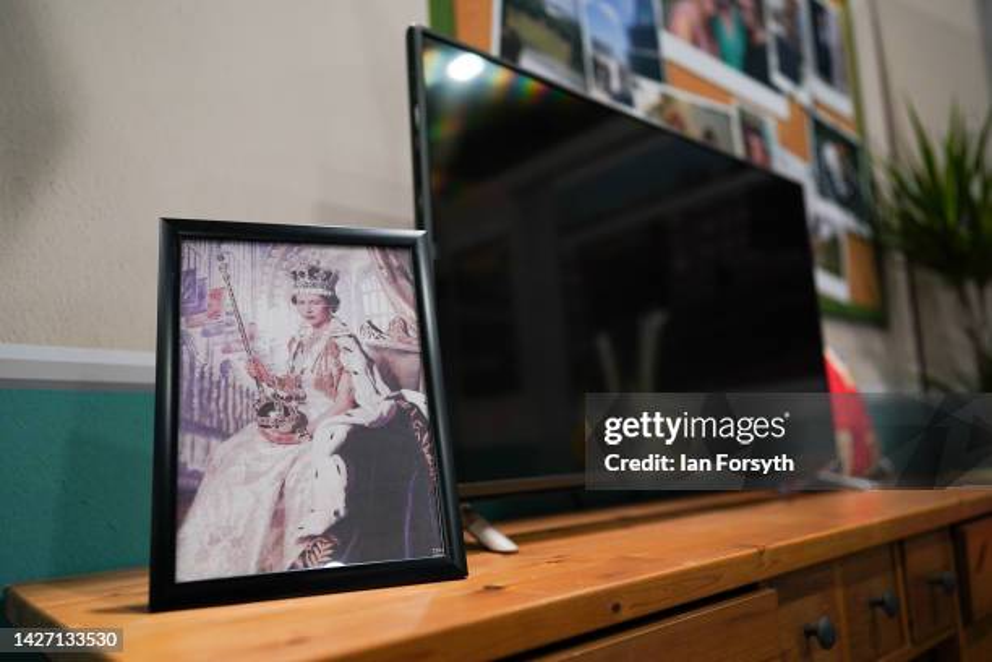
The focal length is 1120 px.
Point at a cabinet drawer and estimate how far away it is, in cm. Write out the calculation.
Position in the image: (929, 583)
Edge pixels: (927, 638), (931, 533)
Size in the image = sqrt((931 - 927)^2 + (638 - 533)^2) = 105 px
Physical size ≈ 13.3 cm
Depth = focal length * physical size / size in the image = 1120 * 13.3 / 105 = 141.9 cm
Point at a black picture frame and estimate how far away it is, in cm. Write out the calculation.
Position in the image: (169, 430)
Edge pixels: (273, 226), (299, 593)
Size in the image = sqrt((299 - 273)^2 + (593 - 226)^2) = 368 px
Physical size ≈ 32.2 cm
Depth = focal length * physical size / size in the image = 1120 * 32.2 / 368 = 98.0 cm
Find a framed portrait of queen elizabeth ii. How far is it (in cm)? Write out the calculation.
Position in the image: (295, 414)
Edge pixels: (286, 226), (305, 593)
Size in the image = sqrt((305 - 286)^2 + (593 - 226)^2) = 367 px
Physical size ≈ 33.2 cm
Depth = focal length * physical size / size in the image = 1120 * 33.2 / 367 = 101.3 cm
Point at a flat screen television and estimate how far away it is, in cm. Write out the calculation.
Position in the image: (592, 265)
Edge pixels: (414, 135), (816, 391)
Size in the image = sqrt((816 - 414)^2 + (391 - 135)^2) = 477 px
Physical size ≈ 62.1 cm
Depth = focal length * physical size / size in the image = 1120 * 62.1 / 477 = 145.8 cm
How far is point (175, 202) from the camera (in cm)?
128.7
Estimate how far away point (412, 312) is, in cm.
110.6
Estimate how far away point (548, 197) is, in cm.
144.5
